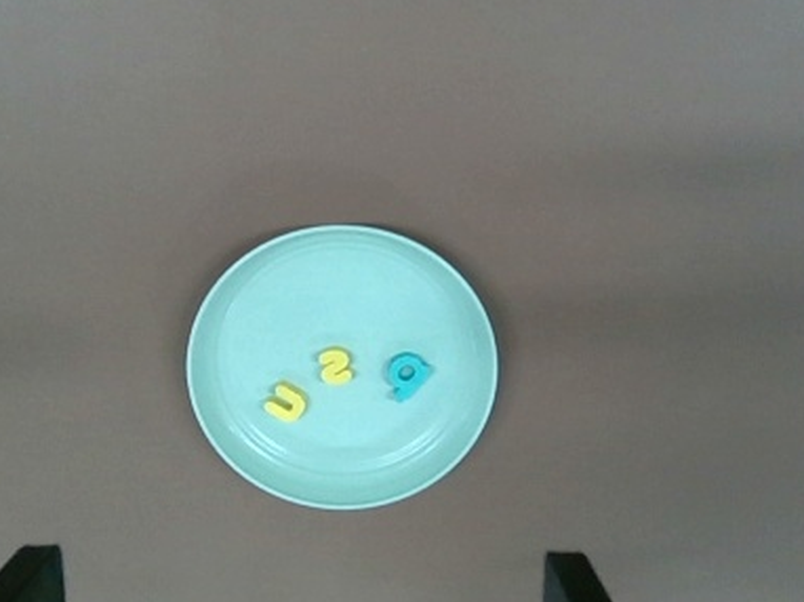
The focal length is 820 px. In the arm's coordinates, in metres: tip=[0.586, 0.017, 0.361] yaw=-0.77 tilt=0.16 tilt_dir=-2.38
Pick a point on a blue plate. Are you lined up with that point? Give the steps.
Blue plate: pixel (363, 426)
Spot straight below the gripper: (344, 209)
Error right in the picture ~ 0.009 m
Error up in the picture ~ -0.149 m
Picture right, in the arm's axes = (cos(yaw), sin(yaw)) = (cos(-0.77), sin(-0.77)) = (0.718, -0.696)
Picture up, in the arm's axes = (-sin(yaw), cos(yaw)) = (0.696, 0.718)
Move = error right * picture right + error up * picture up = 0.009 * (0.718, -0.696) + (-0.149) * (0.696, 0.718) = (-0.097, -0.113) m
Target = tip + move = (0.586, 0.017) + (-0.097, -0.113) = (0.489, -0.096) m
Length of the move = sqrt((-0.097)**2 + (-0.113)**2) = 0.149 m
Lined up (within 0.02 m)? 0.149 >= 0.02, so no
